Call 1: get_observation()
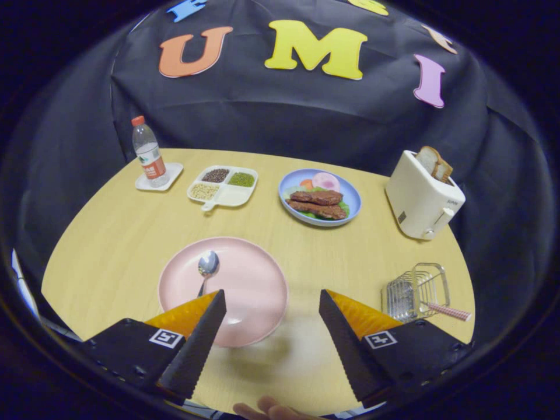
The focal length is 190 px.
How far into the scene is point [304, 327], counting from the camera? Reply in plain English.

The estimated depth of point [304, 327] from the camera is 22.9 cm.

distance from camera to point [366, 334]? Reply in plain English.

The z-distance from the camera to point [366, 334] is 6.9 cm.

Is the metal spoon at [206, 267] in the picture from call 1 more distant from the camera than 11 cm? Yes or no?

Yes

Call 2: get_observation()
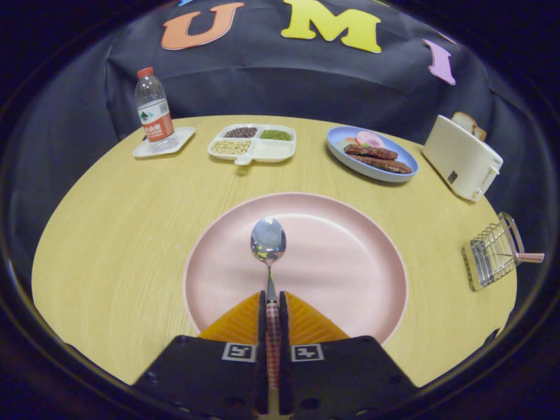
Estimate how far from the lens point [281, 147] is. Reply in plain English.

In camera coordinates, point [281, 147] has a depth of 31.9 cm.

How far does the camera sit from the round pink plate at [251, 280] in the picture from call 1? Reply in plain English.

The round pink plate at [251, 280] in the picture from call 1 has a depth from the camera of 28.1 cm.

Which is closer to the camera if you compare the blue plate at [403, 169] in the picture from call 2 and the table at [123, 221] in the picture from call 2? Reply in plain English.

Between the blue plate at [403, 169] in the picture from call 2 and the table at [123, 221] in the picture from call 2, the one closer to the camera is the table.

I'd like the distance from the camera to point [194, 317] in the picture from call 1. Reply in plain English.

The estimated depth of point [194, 317] in the picture from call 1 from the camera is 8.9 cm.

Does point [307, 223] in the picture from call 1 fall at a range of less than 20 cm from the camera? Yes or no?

No

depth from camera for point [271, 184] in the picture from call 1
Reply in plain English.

In camera coordinates, point [271, 184] in the picture from call 1 has a depth of 48.9 cm.

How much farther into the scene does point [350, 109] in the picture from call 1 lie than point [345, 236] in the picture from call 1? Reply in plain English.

Along the optical axis, point [350, 109] in the picture from call 1 is offset behind point [345, 236] in the picture from call 1 by 17.9 cm.

